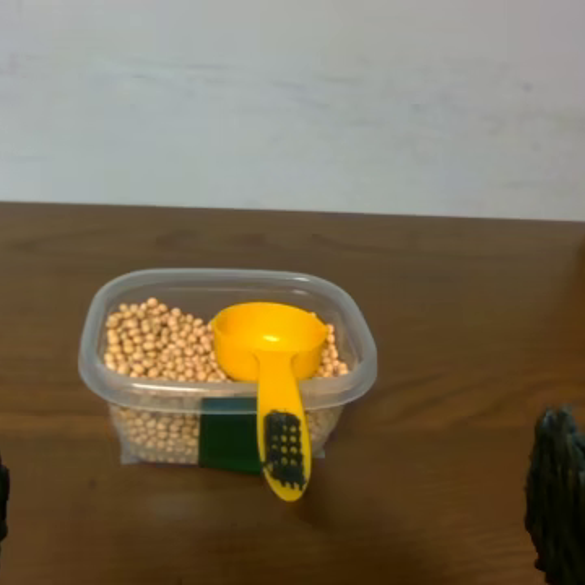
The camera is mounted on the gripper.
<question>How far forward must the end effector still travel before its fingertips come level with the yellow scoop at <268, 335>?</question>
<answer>8.1 inches</answer>
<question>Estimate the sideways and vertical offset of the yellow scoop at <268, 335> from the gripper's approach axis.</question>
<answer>0.3 inches to the right and 3.4 inches down</answer>
